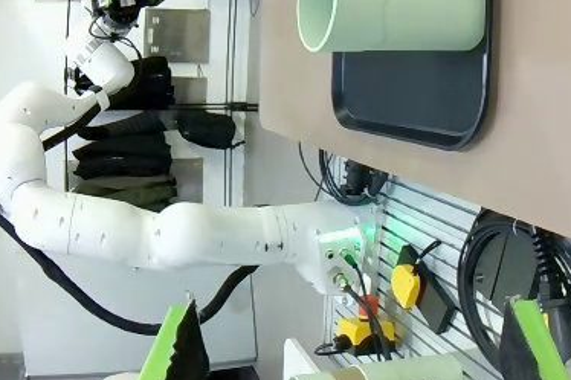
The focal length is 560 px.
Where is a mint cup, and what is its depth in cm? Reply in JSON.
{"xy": [361, 5], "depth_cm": 42.0}
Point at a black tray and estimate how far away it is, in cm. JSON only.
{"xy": [425, 98], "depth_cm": 58.9}
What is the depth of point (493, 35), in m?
0.482
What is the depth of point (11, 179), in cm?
84.2
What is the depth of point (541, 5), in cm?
42.6
